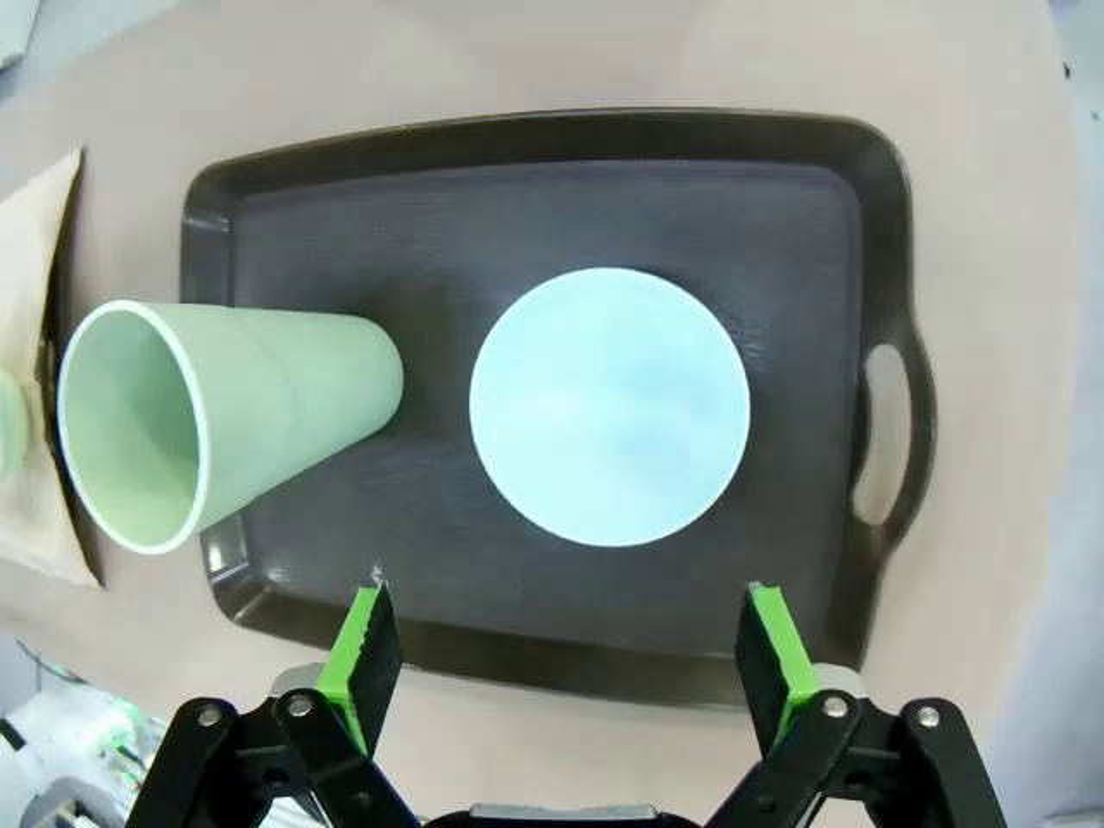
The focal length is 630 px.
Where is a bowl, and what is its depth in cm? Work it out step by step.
Location: (609, 406)
Edge pixels: (510, 307), (708, 506)
Apparent size = sqrt((708 - 510)^2 + (506 - 307)^2) = 281 px
True size: about 11.2 cm
Depth = focal length * true size / apparent size = 630 * 11.2 / 281 = 25.1 cm
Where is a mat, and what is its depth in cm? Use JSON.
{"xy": [42, 344], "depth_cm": 36.2}
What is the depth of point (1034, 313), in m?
0.250
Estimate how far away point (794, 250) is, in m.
0.270
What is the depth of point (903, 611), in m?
0.292
